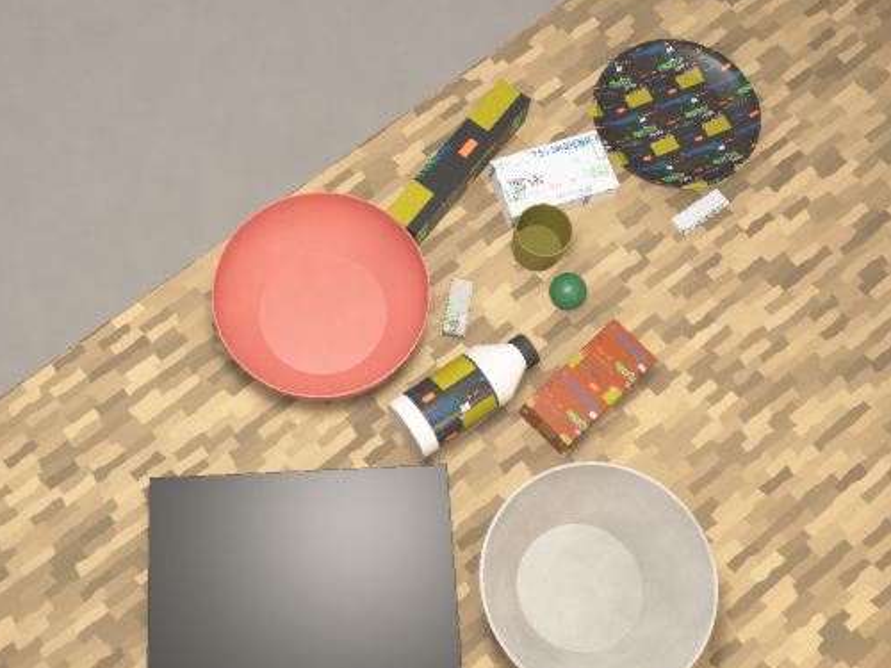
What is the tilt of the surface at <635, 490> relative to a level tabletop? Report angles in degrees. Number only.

67

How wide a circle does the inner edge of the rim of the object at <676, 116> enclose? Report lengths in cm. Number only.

15

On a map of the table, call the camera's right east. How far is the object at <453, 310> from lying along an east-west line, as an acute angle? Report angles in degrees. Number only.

80

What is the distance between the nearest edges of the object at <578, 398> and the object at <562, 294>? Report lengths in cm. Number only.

3

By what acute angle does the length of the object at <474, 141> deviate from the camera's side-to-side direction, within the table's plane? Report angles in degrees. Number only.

53

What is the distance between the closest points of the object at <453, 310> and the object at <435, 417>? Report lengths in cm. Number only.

2

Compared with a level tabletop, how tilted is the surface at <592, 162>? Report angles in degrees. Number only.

0

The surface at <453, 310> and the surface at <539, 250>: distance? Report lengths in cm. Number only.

10

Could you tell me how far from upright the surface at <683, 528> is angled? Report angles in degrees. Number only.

21

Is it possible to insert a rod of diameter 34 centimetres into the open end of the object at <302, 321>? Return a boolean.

False

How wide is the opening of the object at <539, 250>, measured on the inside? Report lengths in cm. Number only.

5

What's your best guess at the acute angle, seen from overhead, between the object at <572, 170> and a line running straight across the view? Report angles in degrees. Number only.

19

